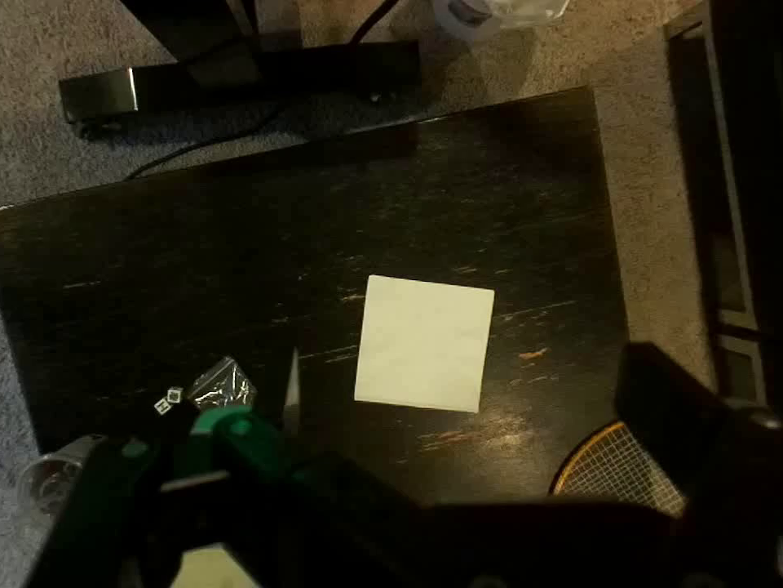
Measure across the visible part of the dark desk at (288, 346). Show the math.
Real size ≈ 80.6 cm
Opposite edges: (24, 401), (620, 279)
Apparent size = √((620 − 24)² + (401 − 279)²) = 608 px
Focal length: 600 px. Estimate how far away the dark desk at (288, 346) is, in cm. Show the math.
Depth = focal length × real size ÷ apparent size = 600 × 80.6 ÷ 608 = 79.5 cm
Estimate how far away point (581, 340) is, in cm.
80.8
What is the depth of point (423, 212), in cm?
78.4
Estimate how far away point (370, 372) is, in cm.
80.1
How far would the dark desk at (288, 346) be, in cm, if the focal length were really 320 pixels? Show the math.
Depth = focal length × real size ÷ apparent size = 320 × 80.6 ÷ 608 = 42.4 cm
